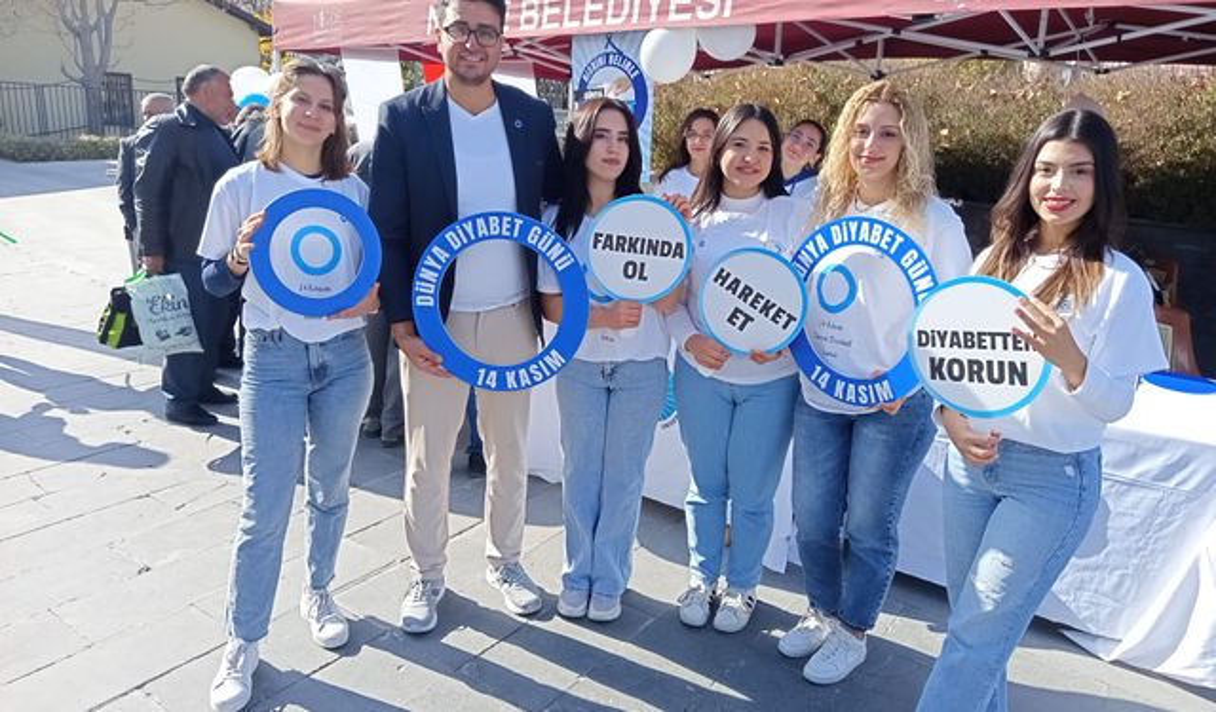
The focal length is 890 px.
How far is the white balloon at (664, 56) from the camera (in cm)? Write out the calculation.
Edges: (638, 56), (696, 56)
Real size ~ 30.9 cm
Size in pixels = 696 - 638 = 58 px
Depth = focal length * real size / size in pixels = 890 * 30.9 / 58 = 474.2 cm
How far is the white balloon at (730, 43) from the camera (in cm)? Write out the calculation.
Edges: (697, 39), (756, 36)
Real size ~ 31.2 cm
Size in pixels = sqrt((756 - 697)**2 + (39 - 36)**2) = 59 px
Depth = focal length * real size / size in pixels = 890 * 31.2 / 59 = 470.6 cm
